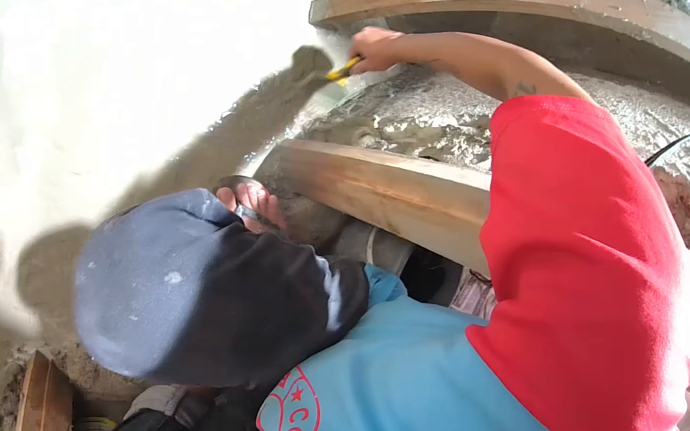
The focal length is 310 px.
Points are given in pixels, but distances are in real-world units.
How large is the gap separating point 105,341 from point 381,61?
50.1cm

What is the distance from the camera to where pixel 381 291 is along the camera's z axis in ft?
1.402

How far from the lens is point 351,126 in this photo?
0.541 metres

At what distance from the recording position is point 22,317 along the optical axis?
0.317 metres

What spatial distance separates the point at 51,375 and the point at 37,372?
0.041 m

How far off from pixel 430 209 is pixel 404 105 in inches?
9.39

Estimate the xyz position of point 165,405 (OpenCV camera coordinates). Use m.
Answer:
(-0.186, 0.205, 0.243)

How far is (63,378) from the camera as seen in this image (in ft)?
1.176

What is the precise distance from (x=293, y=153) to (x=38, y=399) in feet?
2.222

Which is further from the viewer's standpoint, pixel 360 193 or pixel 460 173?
pixel 360 193

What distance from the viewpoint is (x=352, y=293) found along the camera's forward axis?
34.6cm

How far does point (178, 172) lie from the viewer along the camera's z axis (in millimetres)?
497

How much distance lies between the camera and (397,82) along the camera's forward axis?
2.111 ft

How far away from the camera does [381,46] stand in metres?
0.432

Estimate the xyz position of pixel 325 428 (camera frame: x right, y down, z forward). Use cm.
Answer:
(-0.7, 14.3, 17.2)

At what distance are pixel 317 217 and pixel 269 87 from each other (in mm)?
282

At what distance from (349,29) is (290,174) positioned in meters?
0.374

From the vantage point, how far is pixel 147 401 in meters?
0.248

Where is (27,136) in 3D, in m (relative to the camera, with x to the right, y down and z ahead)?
(-0.618, -0.186, 0.351)
